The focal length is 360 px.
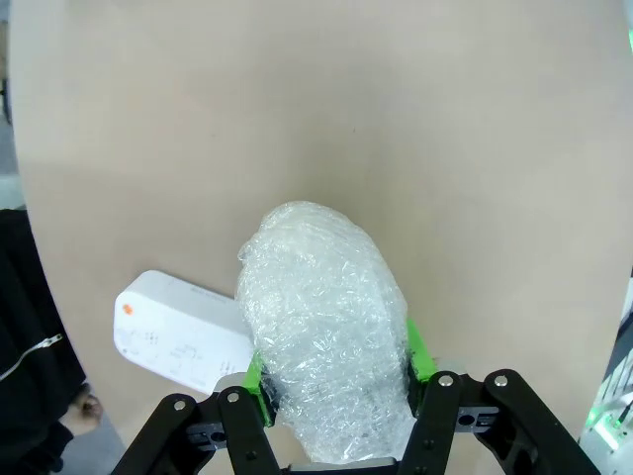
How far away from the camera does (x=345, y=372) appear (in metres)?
0.118

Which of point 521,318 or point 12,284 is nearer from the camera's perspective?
point 521,318

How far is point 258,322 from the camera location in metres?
0.119

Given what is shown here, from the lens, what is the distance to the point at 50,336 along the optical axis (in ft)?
1.285

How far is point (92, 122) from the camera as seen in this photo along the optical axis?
0.250 meters

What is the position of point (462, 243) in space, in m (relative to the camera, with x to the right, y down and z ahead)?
(0.113, 0.002, 0.262)

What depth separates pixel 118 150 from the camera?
0.842ft

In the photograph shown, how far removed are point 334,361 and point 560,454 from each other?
0.256 ft

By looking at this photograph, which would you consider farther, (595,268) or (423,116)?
(595,268)

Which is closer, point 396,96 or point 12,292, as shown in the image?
point 396,96

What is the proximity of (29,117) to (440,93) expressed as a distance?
365mm

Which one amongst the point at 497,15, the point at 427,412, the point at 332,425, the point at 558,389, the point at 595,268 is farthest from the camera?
the point at 558,389

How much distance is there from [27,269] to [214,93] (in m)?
0.400

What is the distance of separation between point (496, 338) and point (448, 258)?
96mm

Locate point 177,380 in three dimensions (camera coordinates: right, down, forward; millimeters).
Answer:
(-114, 114, 265)

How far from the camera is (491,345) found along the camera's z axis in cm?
28.8

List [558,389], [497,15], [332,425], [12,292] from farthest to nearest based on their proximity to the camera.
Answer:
[12,292]
[558,389]
[497,15]
[332,425]

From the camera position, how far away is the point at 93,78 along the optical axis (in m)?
0.238

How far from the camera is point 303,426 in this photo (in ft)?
0.409

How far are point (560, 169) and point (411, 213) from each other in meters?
0.132

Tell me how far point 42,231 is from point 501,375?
1.267ft

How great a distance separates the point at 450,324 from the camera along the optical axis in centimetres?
28.3

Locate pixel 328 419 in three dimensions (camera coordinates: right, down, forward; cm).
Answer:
(0.5, 6.6, 12.2)
